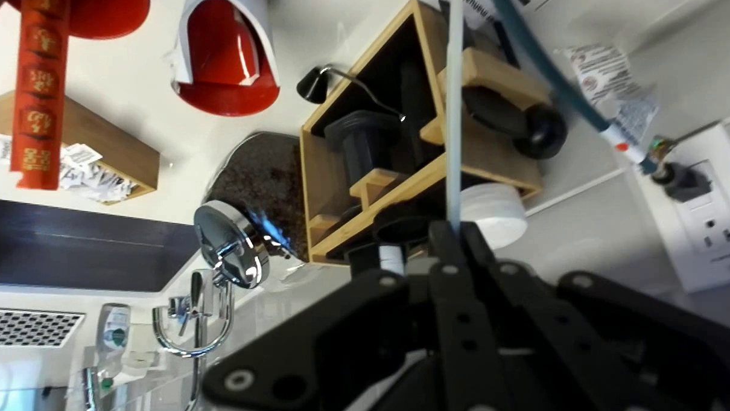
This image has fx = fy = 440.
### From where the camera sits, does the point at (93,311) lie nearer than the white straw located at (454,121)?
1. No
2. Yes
1

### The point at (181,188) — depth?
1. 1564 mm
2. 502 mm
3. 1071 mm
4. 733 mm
4

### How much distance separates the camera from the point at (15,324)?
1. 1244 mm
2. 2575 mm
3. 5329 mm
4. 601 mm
1

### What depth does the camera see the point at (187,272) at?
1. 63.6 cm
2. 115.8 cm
2

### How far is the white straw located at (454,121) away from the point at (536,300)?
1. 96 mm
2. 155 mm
1

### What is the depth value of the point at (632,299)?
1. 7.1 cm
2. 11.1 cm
2

